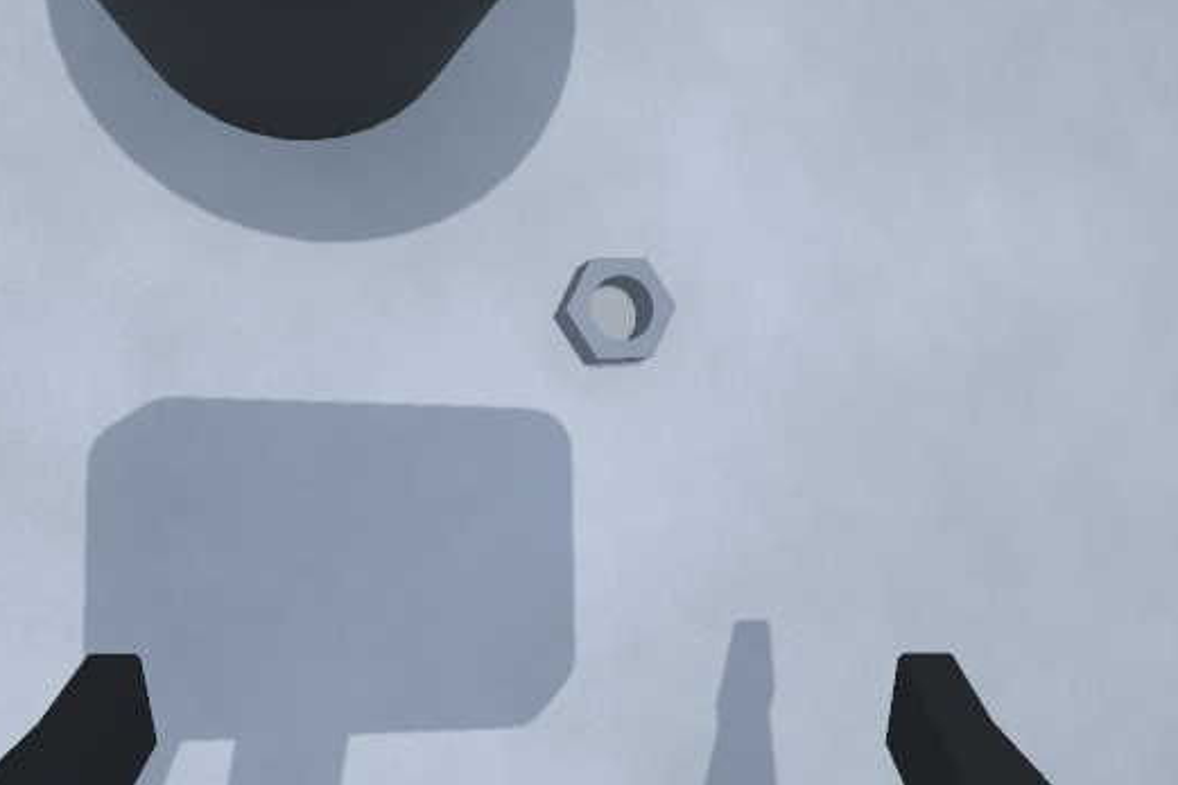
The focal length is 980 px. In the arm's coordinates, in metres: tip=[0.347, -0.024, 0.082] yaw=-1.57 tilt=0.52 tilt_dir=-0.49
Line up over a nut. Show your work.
Nut: at (638, 292)
Where the gripper would land: (461, 636)
Error right in the picture ≈ 0.029 m
Error up in the picture ≈ 0.055 m
Picture right, in the arm's axes = (cos(yaw), sin(yaw)) = (cos(-1.57), sin(-1.57)) = (0.001, -1.000)
Picture up, in the arm's axes = (-sin(yaw), cos(yaw)) = (1.000, 0.001)
Move = error right · picture right + error up · picture up = 0.029 · (0.001, -1.000) + 0.055 · (1.000, 0.001) = (0.055, -0.029) m
Goal = tip + move = (0.347, -0.024) + (0.055, -0.029) = (0.402, -0.053) m
Length of the move = √(0.055² + (-0.029)²) = 0.062 m
Lined up already (within 0.02 m)? 0.062 ≥ 0.02, so no
